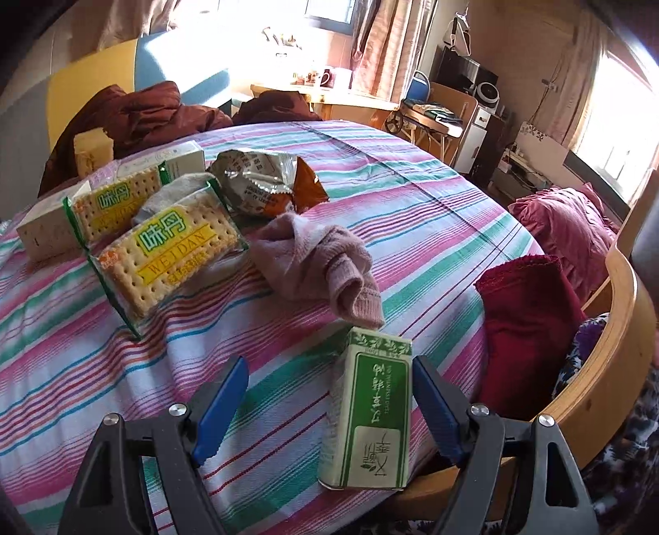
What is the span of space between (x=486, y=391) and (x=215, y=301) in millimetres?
183

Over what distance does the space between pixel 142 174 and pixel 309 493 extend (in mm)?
253

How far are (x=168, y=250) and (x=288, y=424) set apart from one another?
0.387 ft

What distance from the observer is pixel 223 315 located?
135 mm

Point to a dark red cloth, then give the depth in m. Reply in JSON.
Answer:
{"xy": [523, 321], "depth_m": 0.134}

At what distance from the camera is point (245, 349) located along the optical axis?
5.03 inches

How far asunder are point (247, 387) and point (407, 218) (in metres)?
0.22

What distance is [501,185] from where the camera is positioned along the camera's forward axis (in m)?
1.82

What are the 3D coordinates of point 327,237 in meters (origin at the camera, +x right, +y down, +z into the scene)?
(0.000, -0.028, 0.133)

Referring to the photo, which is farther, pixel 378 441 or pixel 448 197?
pixel 448 197

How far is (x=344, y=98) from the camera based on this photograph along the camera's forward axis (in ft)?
2.55

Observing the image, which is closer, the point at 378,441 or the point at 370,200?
the point at 378,441

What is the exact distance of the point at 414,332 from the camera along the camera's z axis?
6.09 inches

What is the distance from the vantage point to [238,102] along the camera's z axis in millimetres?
685

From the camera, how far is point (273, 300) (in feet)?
0.50

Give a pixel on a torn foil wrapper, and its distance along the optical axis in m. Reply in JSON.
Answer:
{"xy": [263, 181], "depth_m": 0.164}

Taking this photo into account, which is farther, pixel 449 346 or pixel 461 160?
pixel 461 160

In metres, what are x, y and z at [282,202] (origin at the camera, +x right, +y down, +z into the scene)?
(-0.036, -0.068, 0.188)

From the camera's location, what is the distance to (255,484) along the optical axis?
8.5 cm

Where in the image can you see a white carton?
(41,230)

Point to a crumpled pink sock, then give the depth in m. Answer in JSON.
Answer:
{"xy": [321, 263], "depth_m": 0.130}
